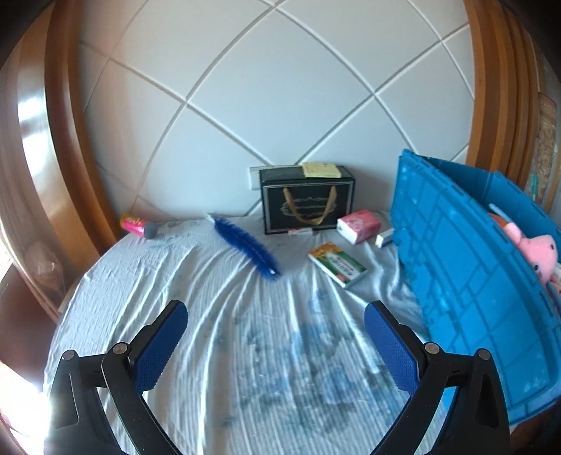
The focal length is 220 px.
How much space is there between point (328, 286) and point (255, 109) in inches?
21.33

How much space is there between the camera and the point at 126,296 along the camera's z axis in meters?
0.491

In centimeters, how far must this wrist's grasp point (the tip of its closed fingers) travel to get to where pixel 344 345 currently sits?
32.9

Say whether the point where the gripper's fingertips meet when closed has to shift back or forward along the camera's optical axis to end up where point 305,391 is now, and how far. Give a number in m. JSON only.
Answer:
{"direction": "forward", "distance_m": 0.175}

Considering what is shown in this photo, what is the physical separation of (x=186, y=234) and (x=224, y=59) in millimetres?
597

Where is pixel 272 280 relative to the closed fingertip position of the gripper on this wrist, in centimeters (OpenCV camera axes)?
(-0.7, 7.4, 39.8)

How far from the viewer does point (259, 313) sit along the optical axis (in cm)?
45.1

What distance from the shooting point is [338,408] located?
26.9cm

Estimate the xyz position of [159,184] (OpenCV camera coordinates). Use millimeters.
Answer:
(-435, -197, 711)

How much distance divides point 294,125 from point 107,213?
82.3cm

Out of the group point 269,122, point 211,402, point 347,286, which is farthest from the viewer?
point 269,122

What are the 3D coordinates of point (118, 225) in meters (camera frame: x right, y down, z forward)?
(-0.703, -0.052, 0.780)

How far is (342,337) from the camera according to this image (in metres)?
0.384

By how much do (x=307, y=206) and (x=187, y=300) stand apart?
42.0 centimetres

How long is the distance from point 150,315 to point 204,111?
0.604 metres

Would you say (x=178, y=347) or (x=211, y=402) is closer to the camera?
(x=211, y=402)

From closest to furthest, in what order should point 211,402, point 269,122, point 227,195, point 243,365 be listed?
point 211,402, point 243,365, point 269,122, point 227,195

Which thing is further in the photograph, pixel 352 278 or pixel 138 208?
pixel 138 208

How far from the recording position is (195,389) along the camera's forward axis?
31.0 centimetres

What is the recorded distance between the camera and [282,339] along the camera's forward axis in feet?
1.301

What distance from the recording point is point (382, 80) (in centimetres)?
48.1

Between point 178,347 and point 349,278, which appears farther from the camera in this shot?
point 349,278

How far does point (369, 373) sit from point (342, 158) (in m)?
0.622

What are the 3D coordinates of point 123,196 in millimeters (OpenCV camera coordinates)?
(-643, -171, 734)

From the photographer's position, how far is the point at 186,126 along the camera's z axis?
589mm

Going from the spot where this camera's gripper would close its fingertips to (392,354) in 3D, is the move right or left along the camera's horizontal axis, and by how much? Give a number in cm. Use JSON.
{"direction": "right", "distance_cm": 5.1}

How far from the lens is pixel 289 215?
2.095ft
